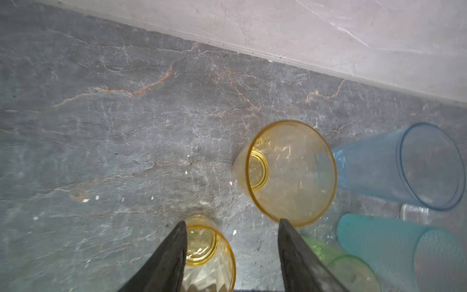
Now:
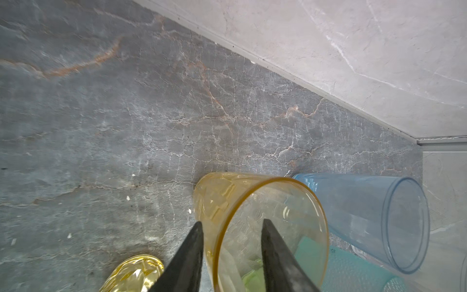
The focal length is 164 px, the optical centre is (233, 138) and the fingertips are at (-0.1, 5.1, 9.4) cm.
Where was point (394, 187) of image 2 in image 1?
[405, 132]
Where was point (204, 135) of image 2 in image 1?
[236, 123]
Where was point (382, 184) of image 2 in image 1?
[397, 132]
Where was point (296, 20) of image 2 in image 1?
[300, 17]
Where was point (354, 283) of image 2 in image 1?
[390, 240]
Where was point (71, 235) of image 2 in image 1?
[153, 197]
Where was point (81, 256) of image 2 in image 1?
[160, 212]
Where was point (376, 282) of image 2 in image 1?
[411, 236]
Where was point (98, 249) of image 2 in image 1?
[170, 208]
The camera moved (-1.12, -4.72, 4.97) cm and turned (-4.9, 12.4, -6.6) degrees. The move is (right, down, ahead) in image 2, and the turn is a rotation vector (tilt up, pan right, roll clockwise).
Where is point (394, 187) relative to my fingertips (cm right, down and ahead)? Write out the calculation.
Match in image 1: (405, 132)
Lens distortion: small, but non-square pixels can throw off triangulation
Depth by eye ≈ 15.1 cm
Right of the camera ≈ 14.9 cm
Down from the camera ≈ 4.2 cm
Offset = (right, down, depth) − fingertips = (14.9, 4.2, 15.1) − (-0.1, 5.1, 9.4) = (15.0, -0.9, 5.7) cm
Between the fingers? no
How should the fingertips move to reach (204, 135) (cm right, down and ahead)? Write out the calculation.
Match in image 1: (236, 123)
Lens distortion: small
With the camera's turn undone = (236, 123) rotated by (4.9, -12.4, 6.6) degrees = (203, 107)
Disparity in y = 107 − 135 = -28 px
Pixels from centre = 107 − 138 = -31 px
Depth = (focal length × move down − pixels from centre × move ahead) ÷ disparity = (164 × (-4.72) − (-31) × 4.97) ÷ (-28) = (-774.08 − (-154.07)) ÷ (-28) = -620.01 ÷ (-28) = 22.1 cm
Right of the camera = (x − centre x) × depth ÷ focal length = (204 − 233) × 22.1 ÷ 164 = -3.9 cm
Down from the camera = (y − centre y) × depth ÷ focal length = (135 − 138) × 22.1 ÷ 164 = -0.4 cm
Offset = (right, down, depth) − fingertips = (-3.9, -0.4, 22.1) − (-0.1, 5.1, 9.4) = (-3.8, -5.5, 12.7) cm
Between the fingers? no
